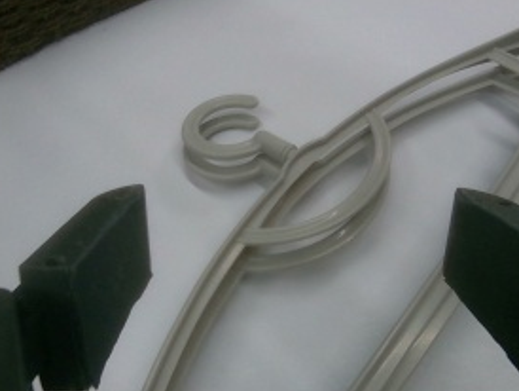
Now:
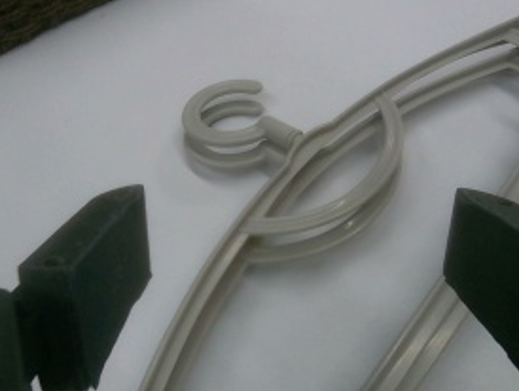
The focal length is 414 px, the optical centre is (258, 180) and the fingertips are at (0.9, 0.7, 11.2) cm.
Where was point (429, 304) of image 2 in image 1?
[414, 309]
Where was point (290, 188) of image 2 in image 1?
[285, 200]
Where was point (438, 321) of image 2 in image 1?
[422, 325]
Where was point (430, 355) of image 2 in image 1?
[415, 357]
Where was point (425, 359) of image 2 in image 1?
[409, 360]
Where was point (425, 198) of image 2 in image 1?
[412, 208]
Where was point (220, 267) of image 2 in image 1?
[218, 275]
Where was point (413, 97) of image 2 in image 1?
[402, 113]
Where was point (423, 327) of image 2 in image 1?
[408, 330]
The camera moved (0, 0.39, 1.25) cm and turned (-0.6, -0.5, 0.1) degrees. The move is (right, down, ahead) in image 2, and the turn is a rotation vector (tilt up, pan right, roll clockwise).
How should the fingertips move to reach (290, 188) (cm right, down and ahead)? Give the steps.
Same point in image 1: (285, 200)
Lens distortion: small
Corrected for the turn = (285, 200) rotated by (0.6, 0.5, -0.1) degrees = (289, 196)
Parallax in y = 196 - 188 = 8 px, too small to triangulate
Depth ≈ 21.9 cm
Right of the camera = (x - centre x) * depth / focal length = (290 - 258) * 21.9 / 414 = 1.7 cm
Down from the camera = (y - centre y) * depth / focal length = (188 - 180) * 21.9 / 414 = 0.4 cm
Offset = (right, down, depth) - fingertips = (1.7, 0.4, 21.9) - (0.9, 0.7, 11.2) = (0.8, -0.3, 10.7) cm
Between the fingers? no
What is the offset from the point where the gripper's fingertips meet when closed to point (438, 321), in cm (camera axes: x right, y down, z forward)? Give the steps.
Same point in image 1: (422, 325)
Lens distortion: small
Corrected for the turn = (422, 325) rotated by (0.6, 0.5, -0.1) degrees = (426, 320)
Parallax in x = 426 - 438 = -12 px
Pixels from centre = 426 - 258 = 168 px
Depth = (focal length * move right - pixels from centre * move ahead) / parallax = (414 * 0 - 168 * 1.25) / (-12) = (0 - 210) / (-12) = -210 / (-12) = 17.5 cm
Right of the camera = (x - centre x) * depth / focal length = (438 - 258) * 17.5 / 414 = 7.6 cm
Down from the camera = (y - centre y) * depth / focal length = (321 - 180) * 17.5 / 414 = 6.0 cm
Offset = (right, down, depth) - fingertips = (7.6, 6.0, 17.5) - (0.9, 0.7, 11.2) = (6.7, 5.3, 6.3) cm
Between the fingers? no
